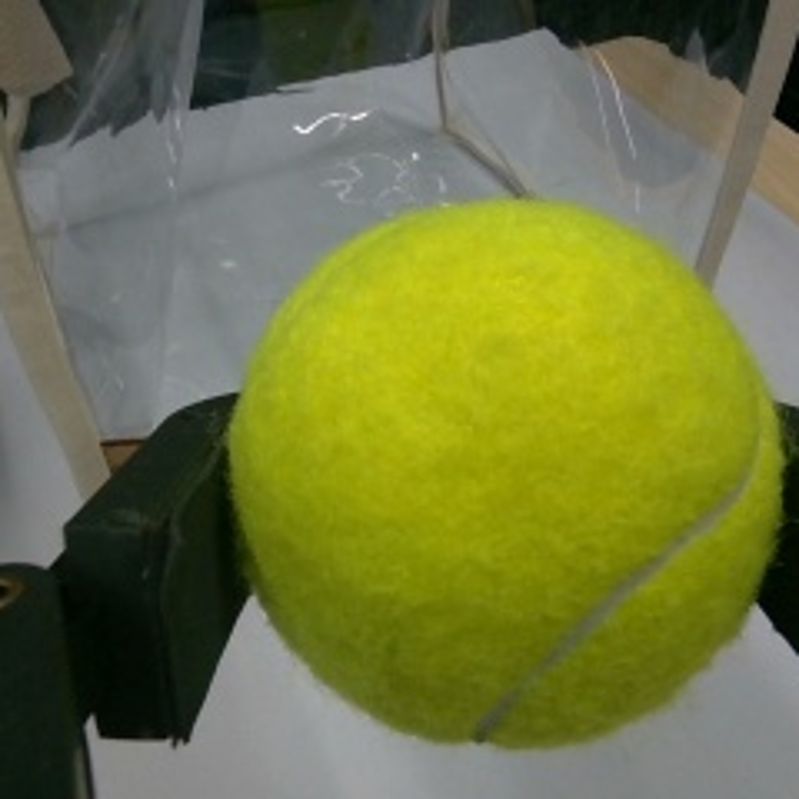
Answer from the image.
1. What would you say the width of the held tennis ball near (507, 477) is (cm)?
Measured across, the held tennis ball near (507, 477) comes to 6.0 centimeters.
